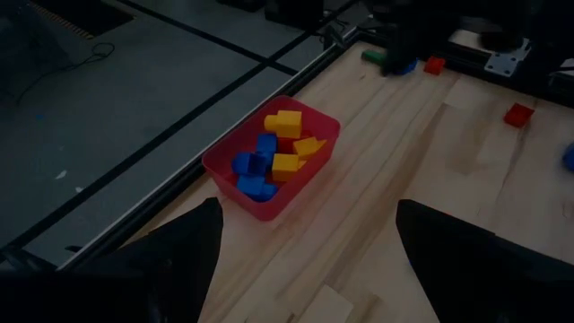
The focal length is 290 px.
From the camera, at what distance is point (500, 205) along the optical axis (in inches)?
16.43

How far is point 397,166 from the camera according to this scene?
0.468m

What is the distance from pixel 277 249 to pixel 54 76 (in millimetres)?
2671

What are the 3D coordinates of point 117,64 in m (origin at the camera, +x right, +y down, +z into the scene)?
(-1.373, -0.797, 2.297)

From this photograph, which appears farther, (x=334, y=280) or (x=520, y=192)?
(x=520, y=192)

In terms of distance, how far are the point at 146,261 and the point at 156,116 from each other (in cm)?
204.7

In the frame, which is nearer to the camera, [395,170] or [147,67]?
[395,170]

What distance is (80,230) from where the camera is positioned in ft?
4.521

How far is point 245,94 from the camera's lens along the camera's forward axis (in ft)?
6.574

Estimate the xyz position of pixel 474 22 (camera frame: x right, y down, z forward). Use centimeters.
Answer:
(17.9, -13.6, 27.6)

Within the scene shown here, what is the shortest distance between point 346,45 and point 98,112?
1891 mm

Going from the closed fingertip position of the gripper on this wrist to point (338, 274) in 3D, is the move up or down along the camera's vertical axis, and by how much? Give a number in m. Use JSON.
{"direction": "down", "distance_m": 0.120}

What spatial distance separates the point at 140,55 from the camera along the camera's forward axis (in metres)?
2.375

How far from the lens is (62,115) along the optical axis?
1.927 metres

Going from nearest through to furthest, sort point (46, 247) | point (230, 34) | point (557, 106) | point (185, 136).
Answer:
point (557, 106) < point (46, 247) < point (185, 136) < point (230, 34)

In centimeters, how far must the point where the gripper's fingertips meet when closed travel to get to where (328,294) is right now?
28.1

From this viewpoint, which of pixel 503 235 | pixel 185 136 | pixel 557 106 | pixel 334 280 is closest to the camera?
pixel 334 280

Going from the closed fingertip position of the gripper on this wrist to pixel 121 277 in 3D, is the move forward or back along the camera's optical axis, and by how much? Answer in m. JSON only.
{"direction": "back", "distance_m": 0.058}

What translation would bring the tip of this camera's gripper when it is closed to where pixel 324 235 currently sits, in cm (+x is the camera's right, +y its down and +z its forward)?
(3.8, 7.9, 28.9)

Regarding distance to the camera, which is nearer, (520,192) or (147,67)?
(520,192)

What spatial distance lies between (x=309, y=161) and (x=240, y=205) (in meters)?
0.124

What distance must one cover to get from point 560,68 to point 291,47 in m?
2.061

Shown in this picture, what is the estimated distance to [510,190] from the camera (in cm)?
43.2

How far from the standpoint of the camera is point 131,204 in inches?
57.79

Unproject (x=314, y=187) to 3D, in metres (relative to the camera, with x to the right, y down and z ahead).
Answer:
(0.039, 0.036, 0.449)

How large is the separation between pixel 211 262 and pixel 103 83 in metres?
2.530

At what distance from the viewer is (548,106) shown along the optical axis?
541 millimetres
